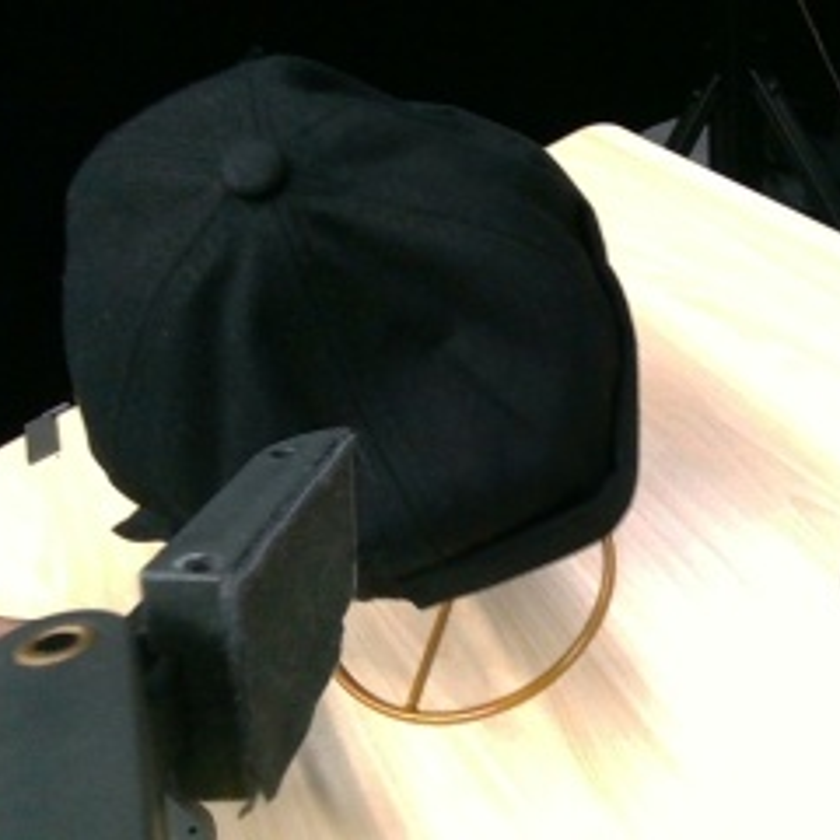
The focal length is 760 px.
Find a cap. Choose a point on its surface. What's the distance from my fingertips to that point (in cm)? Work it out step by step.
Where the fingertips would meet: pixel (587, 464), depth ≈ 11.2 cm
Cap: pixel (348, 299), depth ≈ 19.1 cm
Forward = object depth − fingertip depth = 19.1 − 11.2 = 7.9 cm
Right of the fingertips ≈ -5.4 cm
Down from the fingertips ≈ -3.7 cm
Total distance = √(forward² + right² + down²) = √(7.9² + (-5.4)² + (-3.7)²) = 10.3 cm
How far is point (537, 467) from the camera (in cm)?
21.1
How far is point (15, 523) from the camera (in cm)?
48.9
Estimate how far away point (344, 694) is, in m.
0.361
